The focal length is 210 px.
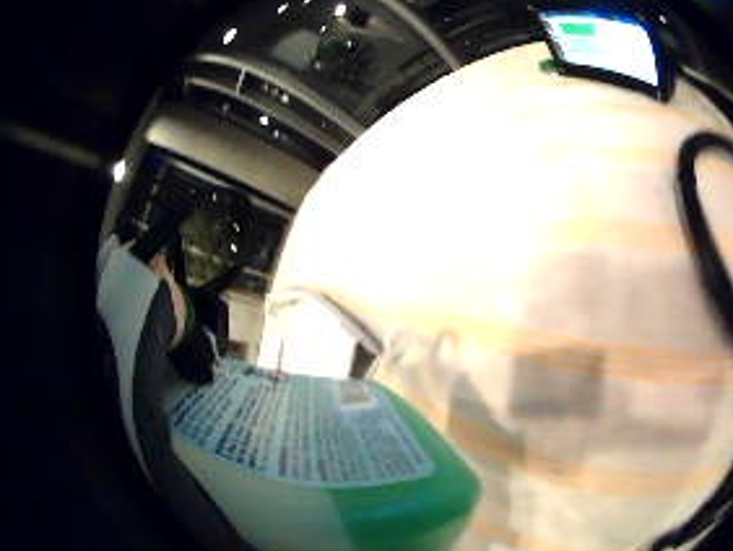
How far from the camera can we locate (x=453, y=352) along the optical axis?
0.406ft

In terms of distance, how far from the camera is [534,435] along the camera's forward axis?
2.58 inches

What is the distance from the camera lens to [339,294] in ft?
0.85

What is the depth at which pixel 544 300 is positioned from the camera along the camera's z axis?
0.09m

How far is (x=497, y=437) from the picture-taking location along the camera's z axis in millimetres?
81

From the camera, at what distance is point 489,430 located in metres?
0.09

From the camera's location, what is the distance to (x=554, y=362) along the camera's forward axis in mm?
72
